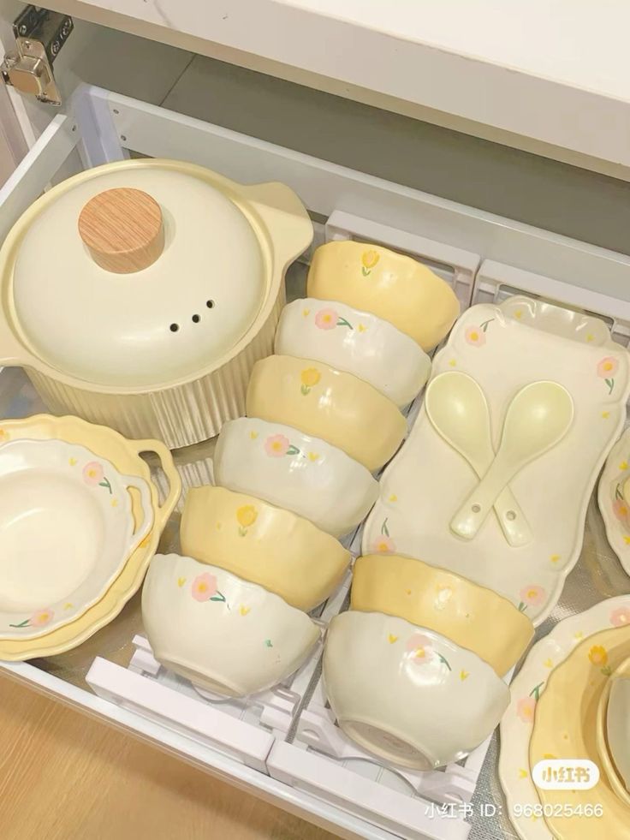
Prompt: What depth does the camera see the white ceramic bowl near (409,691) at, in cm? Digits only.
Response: 79.6

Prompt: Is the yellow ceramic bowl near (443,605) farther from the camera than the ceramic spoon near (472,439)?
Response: No

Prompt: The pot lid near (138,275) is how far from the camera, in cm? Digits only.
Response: 91.4

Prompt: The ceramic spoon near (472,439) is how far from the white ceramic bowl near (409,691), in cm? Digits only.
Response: 22.5

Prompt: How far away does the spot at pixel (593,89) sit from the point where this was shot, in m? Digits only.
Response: 0.697

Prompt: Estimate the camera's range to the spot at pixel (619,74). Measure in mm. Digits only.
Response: 700

